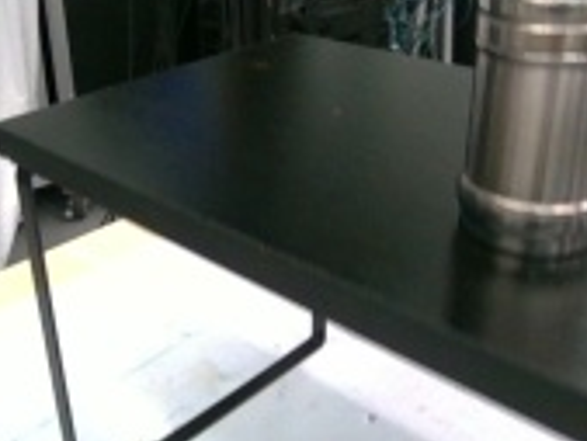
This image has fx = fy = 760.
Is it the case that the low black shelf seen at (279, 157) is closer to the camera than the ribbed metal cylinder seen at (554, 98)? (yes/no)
No.
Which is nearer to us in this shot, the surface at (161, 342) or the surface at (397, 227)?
The surface at (397, 227).
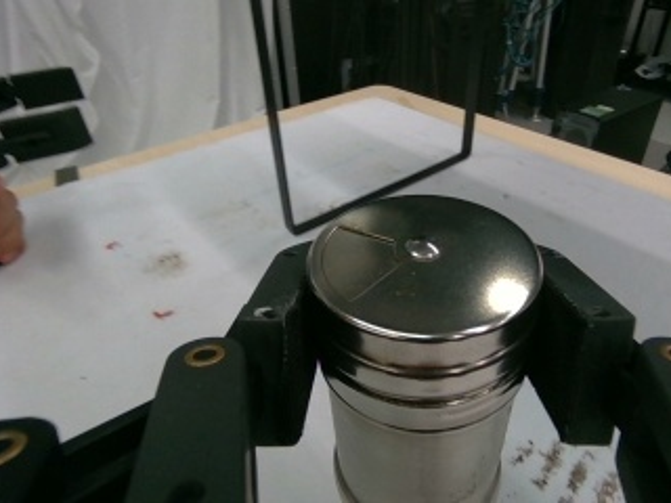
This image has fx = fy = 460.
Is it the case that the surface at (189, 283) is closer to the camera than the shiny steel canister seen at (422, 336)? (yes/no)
No.
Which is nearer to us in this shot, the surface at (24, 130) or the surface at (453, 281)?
The surface at (453, 281).
